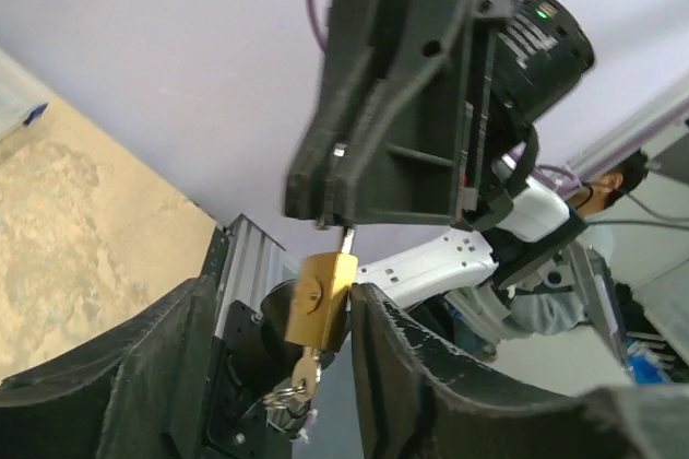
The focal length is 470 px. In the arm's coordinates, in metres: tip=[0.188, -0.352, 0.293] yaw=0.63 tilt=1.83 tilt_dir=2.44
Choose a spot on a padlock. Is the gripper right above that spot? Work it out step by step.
Padlock: at (323, 298)
Where the gripper would land: (280, 289)
Gap right in the picture ≈ 0.012 m
Gap up in the picture ≈ 0.000 m
Picture right, in the arm's axes = (cos(yaw), sin(yaw)) = (cos(0.63), sin(0.63)) = (0.808, 0.589)
Picture up, in the arm's axes = (-sin(yaw), cos(yaw)) = (-0.589, 0.808)
Move = gap right · picture right + gap up · picture up = 0.012 · (0.808, 0.589) + 0.000 · (-0.589, 0.808) = (0.010, 0.007) m
Goal = tip + move = (0.188, -0.352) + (0.010, 0.007) = (0.198, -0.345) m
Distance to move = √(0.010² + 0.007²) = 0.012 m
Lined up (within 0.02 m)? 0.012 < 0.02, so yes
